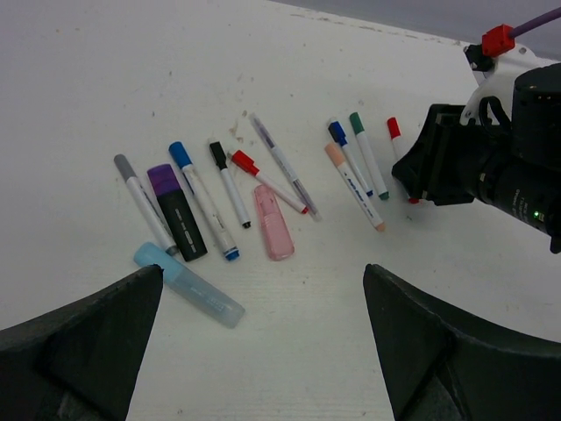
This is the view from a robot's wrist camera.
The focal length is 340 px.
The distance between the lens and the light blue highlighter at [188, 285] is 32 cm.
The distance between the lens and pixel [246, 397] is 31 cm.
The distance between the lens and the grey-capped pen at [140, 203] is 35 cm.
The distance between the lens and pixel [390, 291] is 12 cm.
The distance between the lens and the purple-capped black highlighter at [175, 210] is 35 cm.
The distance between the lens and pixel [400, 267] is 40 cm.
